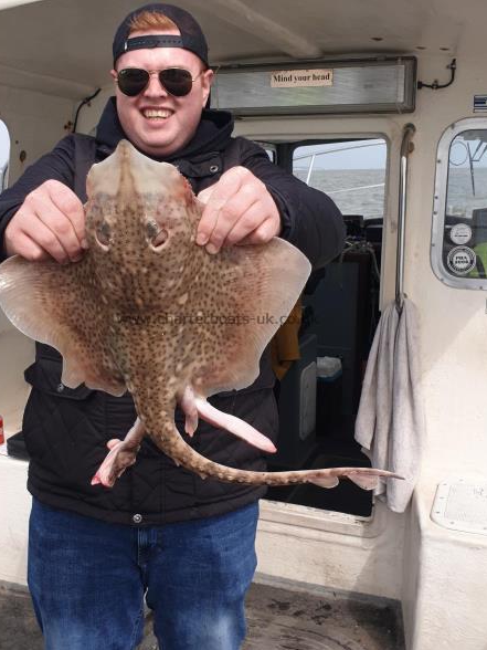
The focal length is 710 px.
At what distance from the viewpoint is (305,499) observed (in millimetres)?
5530

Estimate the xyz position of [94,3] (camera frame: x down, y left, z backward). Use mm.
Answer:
(-1378, 641, -3001)

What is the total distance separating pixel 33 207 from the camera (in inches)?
67.2

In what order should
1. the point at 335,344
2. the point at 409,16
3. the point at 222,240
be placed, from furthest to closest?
1. the point at 335,344
2. the point at 409,16
3. the point at 222,240

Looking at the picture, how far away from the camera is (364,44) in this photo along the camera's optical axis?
388cm

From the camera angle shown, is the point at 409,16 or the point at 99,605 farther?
the point at 409,16

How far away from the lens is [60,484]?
2364 mm

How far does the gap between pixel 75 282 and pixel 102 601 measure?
46.8 inches

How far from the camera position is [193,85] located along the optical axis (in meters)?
2.13

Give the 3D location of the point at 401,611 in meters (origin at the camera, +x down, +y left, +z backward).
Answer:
(1.77, -0.97, -4.41)

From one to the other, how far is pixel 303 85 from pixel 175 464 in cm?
265

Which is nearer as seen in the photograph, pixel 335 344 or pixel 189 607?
pixel 189 607

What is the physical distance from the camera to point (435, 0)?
3.01 m

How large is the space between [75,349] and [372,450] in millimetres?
2835

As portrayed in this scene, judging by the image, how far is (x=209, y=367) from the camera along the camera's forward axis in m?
1.95

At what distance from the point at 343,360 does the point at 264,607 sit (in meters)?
3.75

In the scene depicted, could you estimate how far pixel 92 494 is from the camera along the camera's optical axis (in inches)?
91.5

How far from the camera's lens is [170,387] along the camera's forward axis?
1888 mm

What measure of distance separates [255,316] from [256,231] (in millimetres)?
252

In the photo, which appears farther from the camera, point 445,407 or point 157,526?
point 445,407

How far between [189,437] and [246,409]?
0.71 ft

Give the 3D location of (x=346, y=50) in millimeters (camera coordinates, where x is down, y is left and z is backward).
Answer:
(-1555, -580, -4007)

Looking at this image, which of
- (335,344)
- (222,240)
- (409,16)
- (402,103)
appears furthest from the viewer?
(335,344)
